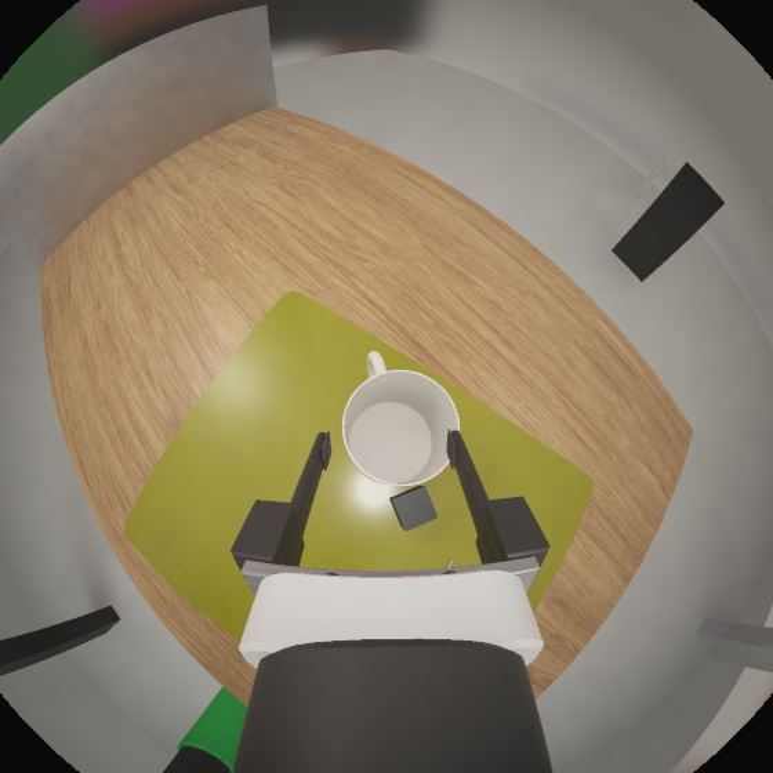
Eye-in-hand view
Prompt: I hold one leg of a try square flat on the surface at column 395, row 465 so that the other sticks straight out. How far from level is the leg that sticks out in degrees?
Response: approx. 90°

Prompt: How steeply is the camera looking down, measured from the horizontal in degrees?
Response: approx. 71°

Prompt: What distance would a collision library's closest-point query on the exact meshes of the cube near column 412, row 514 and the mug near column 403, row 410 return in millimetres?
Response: approx. 8 mm

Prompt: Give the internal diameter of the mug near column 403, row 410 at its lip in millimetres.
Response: approx. 87 mm

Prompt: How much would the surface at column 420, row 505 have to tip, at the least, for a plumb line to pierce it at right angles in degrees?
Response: approx. 0°

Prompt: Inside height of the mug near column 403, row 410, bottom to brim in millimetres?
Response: approx. 91 mm

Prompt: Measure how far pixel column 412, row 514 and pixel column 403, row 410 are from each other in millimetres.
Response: approx. 110 mm

